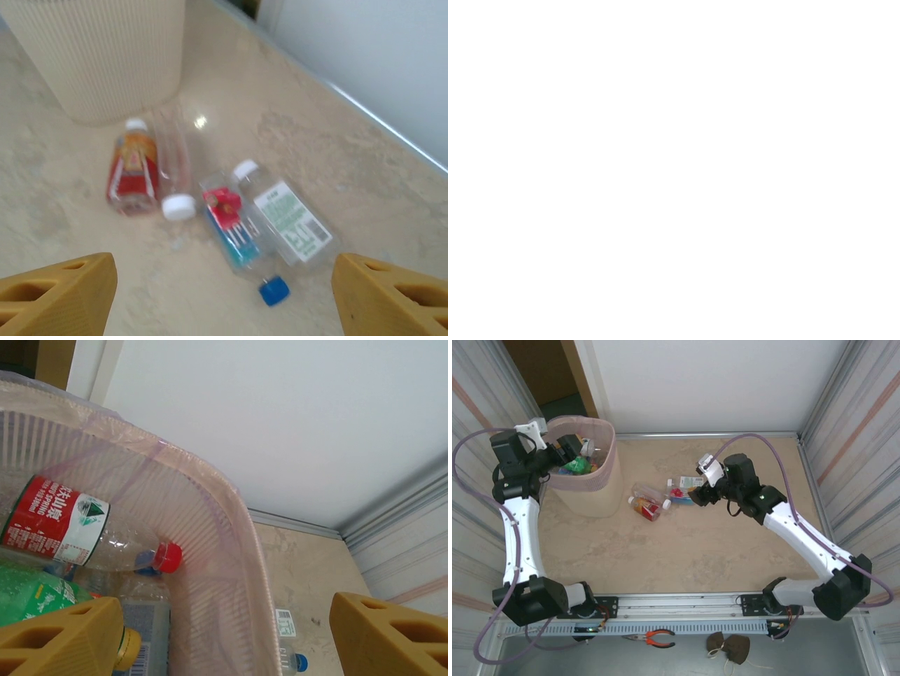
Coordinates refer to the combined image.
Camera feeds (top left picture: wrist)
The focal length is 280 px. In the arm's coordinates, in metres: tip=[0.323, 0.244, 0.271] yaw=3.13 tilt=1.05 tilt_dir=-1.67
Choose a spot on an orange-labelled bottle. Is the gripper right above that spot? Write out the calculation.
Orange-labelled bottle: at (129, 171)
Where the gripper would land: (193, 320)
Offset right in the image ~ -0.087 m
Offset up in the image ~ 0.150 m
Image right, in the arm's axes = (cos(yaw), sin(yaw)) = (cos(3.13), sin(3.13)) = (-1.000, 0.012)
Image up, in the arm's axes = (-sin(yaw), cos(yaw)) = (-0.012, -1.000)
Move = offset right * image right + offset up * image up = -0.087 * (-1.000, 0.012) + 0.150 * (-0.012, -1.000) = (0.085, -0.151) m
Target = tip + move = (0.323, 0.244) + (0.085, -0.151) = (0.408, 0.093) m
Distance to move = sqrt(0.085**2 + (-0.151)**2) = 0.173 m
Lined up (within 0.02 m)? 0.173 >= 0.02, so no
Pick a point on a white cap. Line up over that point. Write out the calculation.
White cap: at (179, 207)
Where the gripper would land: (193, 320)
Offset right in the image ~ -0.024 m
Offset up in the image ~ 0.112 m
Image right, in the arm's axes = (cos(yaw), sin(yaw)) = (cos(3.13), sin(3.13)) = (-1.000, 0.012)
Image up, in the arm's axes = (-sin(yaw), cos(yaw)) = (-0.012, -1.000)
Move = offset right * image right + offset up * image up = -0.024 * (-1.000, 0.012) + 0.112 * (-0.012, -1.000) = (0.023, -0.112) m
Target = tip + move = (0.323, 0.244) + (0.023, -0.112) = (0.346, 0.132) m
Distance to move = sqrt(0.023**2 + (-0.112)**2) = 0.114 m
Lined up to begin with (within 0.02 m)? 0.114 >= 0.02, so no
